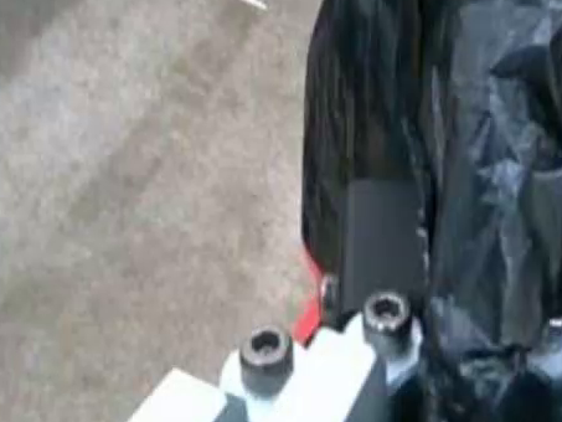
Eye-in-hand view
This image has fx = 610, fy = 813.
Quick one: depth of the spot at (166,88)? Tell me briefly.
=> I'd estimate 73.9 cm.
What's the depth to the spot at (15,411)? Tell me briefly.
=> I'd say 53.4 cm.
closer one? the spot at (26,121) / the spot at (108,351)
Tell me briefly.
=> The spot at (108,351) is nearer the lens.
